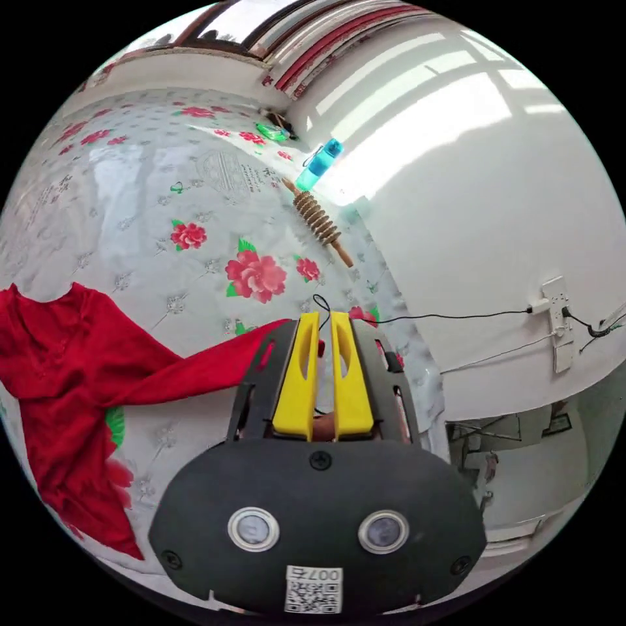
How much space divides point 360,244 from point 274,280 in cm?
68.6

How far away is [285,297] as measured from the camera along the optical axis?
586mm

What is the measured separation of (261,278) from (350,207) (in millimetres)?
895

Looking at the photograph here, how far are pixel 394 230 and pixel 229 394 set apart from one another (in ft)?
3.774

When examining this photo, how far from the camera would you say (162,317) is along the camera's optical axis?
1.121 feet

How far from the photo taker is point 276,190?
0.738 meters

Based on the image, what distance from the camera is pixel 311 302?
649 millimetres

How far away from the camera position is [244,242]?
55.0cm

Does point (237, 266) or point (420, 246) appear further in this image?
point (420, 246)

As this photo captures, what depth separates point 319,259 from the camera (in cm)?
75.5

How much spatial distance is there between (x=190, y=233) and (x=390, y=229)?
3.425 feet

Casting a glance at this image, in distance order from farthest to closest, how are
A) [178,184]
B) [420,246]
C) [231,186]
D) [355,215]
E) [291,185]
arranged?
[355,215] → [420,246] → [291,185] → [231,186] → [178,184]

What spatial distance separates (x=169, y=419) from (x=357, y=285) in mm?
871

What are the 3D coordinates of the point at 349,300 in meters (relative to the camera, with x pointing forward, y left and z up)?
(0.797, -0.162, 0.084)

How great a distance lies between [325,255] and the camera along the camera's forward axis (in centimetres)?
79.5

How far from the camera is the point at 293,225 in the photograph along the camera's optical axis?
0.728m

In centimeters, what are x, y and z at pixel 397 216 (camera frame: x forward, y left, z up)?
(92.3, -50.0, 61.1)

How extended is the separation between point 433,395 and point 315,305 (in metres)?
0.903

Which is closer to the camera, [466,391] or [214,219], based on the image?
[214,219]

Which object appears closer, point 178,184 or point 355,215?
point 178,184

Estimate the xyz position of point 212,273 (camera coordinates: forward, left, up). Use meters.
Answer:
(0.453, 0.280, 0.126)

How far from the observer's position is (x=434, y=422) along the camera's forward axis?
0.891 meters

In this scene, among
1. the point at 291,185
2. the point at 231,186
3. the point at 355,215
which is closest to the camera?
the point at 231,186
